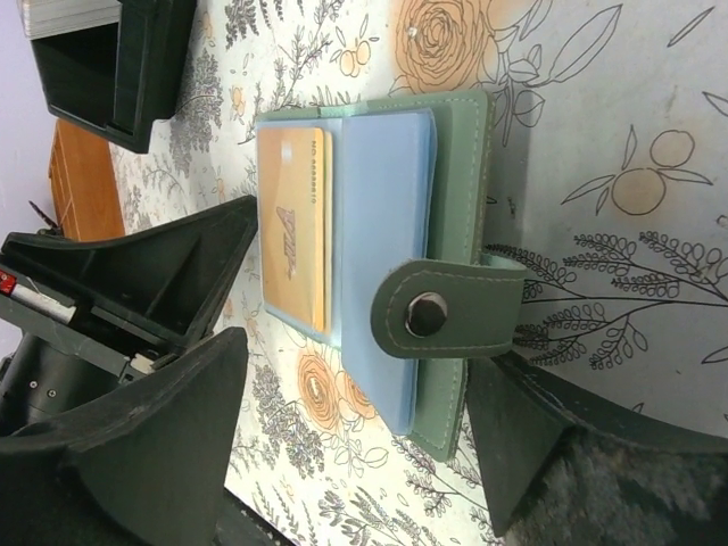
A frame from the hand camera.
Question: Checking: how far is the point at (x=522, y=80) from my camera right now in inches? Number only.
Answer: 5.1

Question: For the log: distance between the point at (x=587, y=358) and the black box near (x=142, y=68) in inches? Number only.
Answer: 11.4

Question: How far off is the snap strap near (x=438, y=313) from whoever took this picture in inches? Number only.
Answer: 3.9

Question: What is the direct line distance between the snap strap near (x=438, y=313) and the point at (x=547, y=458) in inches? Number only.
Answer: 1.3

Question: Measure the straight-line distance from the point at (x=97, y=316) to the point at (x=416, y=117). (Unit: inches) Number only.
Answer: 7.2

